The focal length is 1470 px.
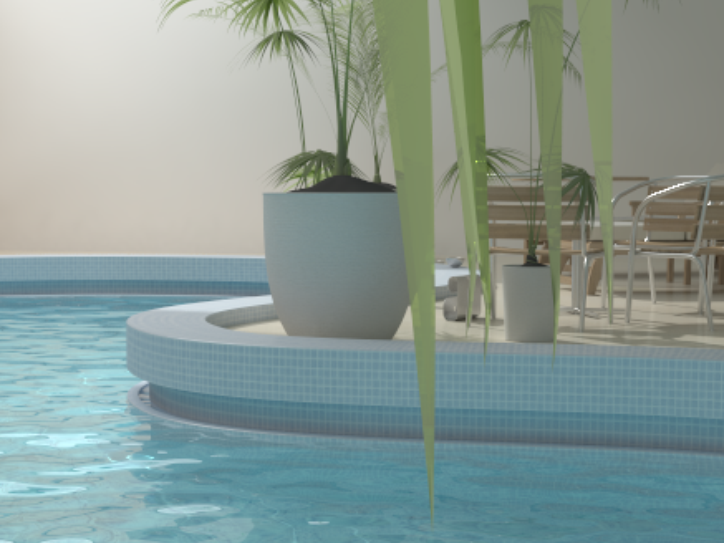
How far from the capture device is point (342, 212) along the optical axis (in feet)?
19.2

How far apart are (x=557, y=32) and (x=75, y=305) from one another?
11.4 m

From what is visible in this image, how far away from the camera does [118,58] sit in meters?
14.9

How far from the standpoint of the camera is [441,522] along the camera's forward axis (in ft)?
13.4

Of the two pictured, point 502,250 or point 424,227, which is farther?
point 502,250

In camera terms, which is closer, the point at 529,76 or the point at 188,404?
the point at 188,404

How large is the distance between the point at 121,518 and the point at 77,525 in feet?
0.46

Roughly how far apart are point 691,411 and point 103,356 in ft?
12.3

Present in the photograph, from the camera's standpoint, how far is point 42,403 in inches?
244

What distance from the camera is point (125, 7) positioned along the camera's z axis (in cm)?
1486

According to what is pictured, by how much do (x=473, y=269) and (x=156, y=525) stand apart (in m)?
3.80

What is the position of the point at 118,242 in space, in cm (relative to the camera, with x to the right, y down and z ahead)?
(-251, -30, 1501)

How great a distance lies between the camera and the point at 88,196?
15037mm

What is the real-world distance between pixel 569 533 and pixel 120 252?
11.4 metres

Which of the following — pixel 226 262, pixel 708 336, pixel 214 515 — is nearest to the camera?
pixel 214 515

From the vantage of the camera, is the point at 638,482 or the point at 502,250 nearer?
the point at 638,482

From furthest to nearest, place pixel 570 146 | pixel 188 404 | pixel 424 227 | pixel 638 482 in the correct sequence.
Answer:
pixel 570 146, pixel 188 404, pixel 638 482, pixel 424 227

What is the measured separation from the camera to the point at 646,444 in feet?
17.5

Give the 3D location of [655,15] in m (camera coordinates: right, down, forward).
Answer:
(2.69, -2.37, 14.00)

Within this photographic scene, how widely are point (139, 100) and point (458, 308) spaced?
26.9ft

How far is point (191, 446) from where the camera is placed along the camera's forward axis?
5216 mm

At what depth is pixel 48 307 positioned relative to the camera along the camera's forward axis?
11191 millimetres

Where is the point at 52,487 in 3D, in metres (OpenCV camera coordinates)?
(-0.95, 0.67, 4.46)
